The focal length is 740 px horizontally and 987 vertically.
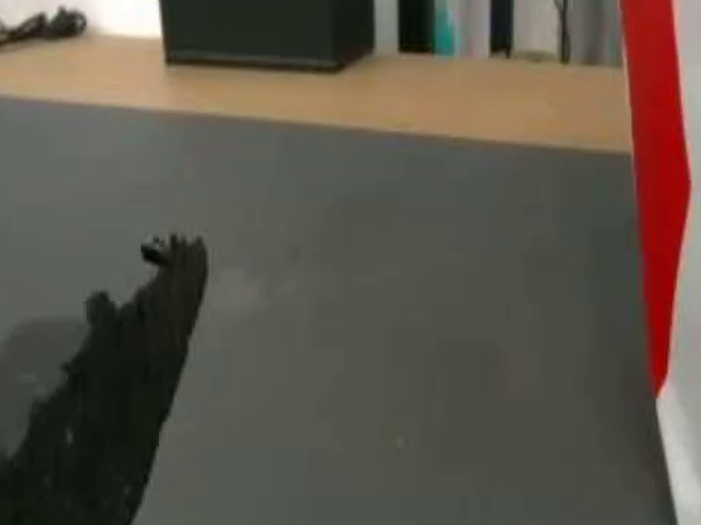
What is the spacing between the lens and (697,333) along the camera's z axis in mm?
203

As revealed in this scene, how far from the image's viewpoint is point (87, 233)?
0.471m

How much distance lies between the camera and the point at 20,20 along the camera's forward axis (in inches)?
41.91

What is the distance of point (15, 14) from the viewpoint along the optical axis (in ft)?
3.494

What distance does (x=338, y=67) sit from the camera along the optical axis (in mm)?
773

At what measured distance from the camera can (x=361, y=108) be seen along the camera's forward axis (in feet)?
2.129

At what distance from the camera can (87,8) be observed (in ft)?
3.339

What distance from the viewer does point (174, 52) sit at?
0.828 m

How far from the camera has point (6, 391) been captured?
0.096m
